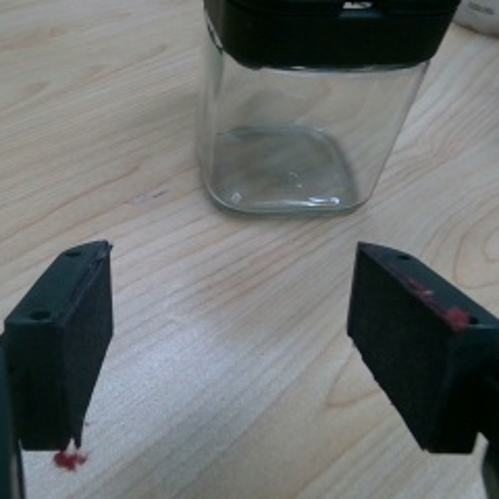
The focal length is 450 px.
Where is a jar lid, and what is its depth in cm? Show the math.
Location: (275, 34)
Opposite edges: (217, 34), (443, 34)
Size in the image = 443 - 217 = 226 px
Physical size ≈ 7.1 cm
Distance from the camera = focal length · physical size / size in the image = 450 · 7.1 / 226 = 14.1 cm
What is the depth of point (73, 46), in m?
0.287
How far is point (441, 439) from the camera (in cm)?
7.2
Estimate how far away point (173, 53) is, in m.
0.287
